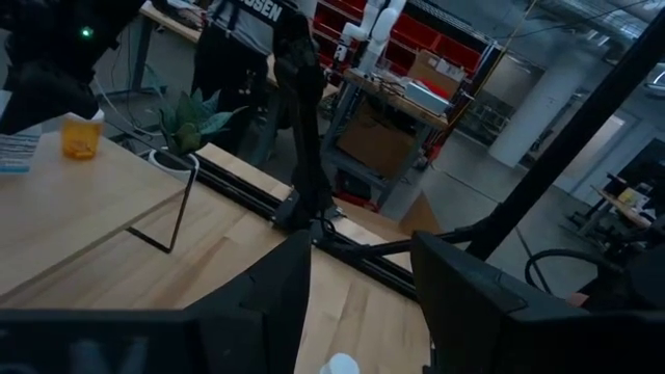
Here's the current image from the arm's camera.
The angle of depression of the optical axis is 26 degrees.
